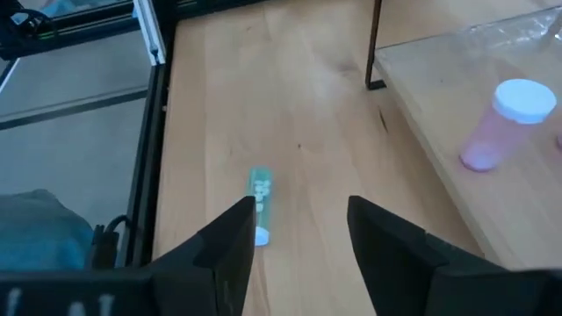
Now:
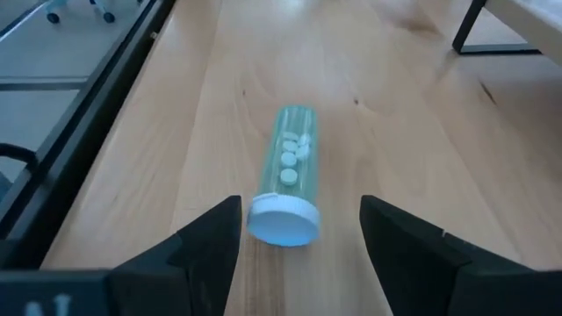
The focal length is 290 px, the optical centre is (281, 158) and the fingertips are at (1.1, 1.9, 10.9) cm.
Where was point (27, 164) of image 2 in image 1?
[125, 223]
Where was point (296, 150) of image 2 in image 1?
[262, 190]
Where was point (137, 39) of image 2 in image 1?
[156, 116]
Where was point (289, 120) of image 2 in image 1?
[256, 173]
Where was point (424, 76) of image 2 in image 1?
[343, 115]
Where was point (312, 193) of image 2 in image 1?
[269, 221]
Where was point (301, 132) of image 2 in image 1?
[264, 179]
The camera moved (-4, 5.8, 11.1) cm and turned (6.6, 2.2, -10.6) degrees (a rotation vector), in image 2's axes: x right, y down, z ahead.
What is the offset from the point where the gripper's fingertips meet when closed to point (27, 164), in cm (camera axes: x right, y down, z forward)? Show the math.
Same point in image 1: (125, 223)
Lens distortion: small
With the camera's turn undone = (125, 223) rotated by (-6.6, -2.2, 10.6) degrees = (93, 228)
Parallax in x = 93 − 27 = 66 px
Pixels from centre = 93 − 281 = -188 px
Depth = (focal length × move right − pixels from centre × move ahead) / parallax = (290 × (-4) − (-188) × 11.1) / 66 = (-1160 − (-2086.8)) / 66 = 926.8 / 66 = 14.0 cm
Right of the camera = (x − centre x) × depth / focal length = (27 − 281) × 14.0 / 290 = -12.3 cm
Down from the camera = (y − centre y) × depth / focal length = (164 − 158) × 14.0 / 290 = 0.3 cm
From the fingertips = (right, down, depth) − fingertips = (-12.3, 0.3, 14.0) − (1.1, 1.9, 10.9) = (-13.4, -1.6, 3.1) cm
Would closing now pinch that exact spot? no
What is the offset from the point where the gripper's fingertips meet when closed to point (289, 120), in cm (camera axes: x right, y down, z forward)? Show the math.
Same point in image 1: (256, 173)
Lens distortion: small
With the camera's turn undone = (256, 173) rotated by (-6.6, -2.2, 10.6) degrees = (239, 201)
Parallax in y = 201 − 120 = 81 px
Pixels from centre = 201 − 158 = 43 px
Depth = (focal length × move down − pixels from centre × move ahead) / parallax = (290 × 5.8 − 43 × 11.1) / 81 = (1682 − 477.3) / 81 = 1204.7 / 81 = 14.9 cm
Right of the camera = (x − centre x) × depth / focal length = (289 − 281) × 14.9 / 290 = 0.4 cm
Down from the camera = (y − centre y) × depth / focal length = (120 − 158) × 14.9 / 290 = -2.0 cm
From the fingertips = (right, down, depth) − fingertips = (0.4, -2.0, 14.9) − (1.1, 1.9, 10.9) = (-0.7, -3.9, 4.0) cm
Would closing now pinch that exact spot? no
